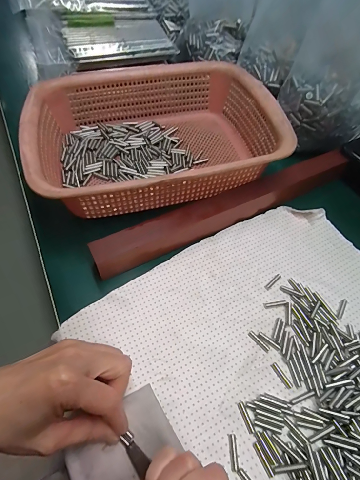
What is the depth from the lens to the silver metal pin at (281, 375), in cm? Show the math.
Edges: (272, 363), (291, 388)
True span parallel to the image plane ≈ 2.8 cm
Span in the image = sqrt((291 - 272)^2 + (388 - 363)^2) = 31 px
Focal length ≈ 280 px
Depth = focal length * true span / span in the image = 280 * 2.8 / 31 = 25.3 cm
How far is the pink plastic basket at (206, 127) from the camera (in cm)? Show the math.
Edges: (20, 160), (287, 116)
True span parallel to the image plane ≈ 35.5 cm
Span in the image = sqrt((287 - 20)^2 + (160 - 116)^2) = 271 px
Depth = focal length * true span / span in the image = 280 * 35.5 / 271 = 36.7 cm
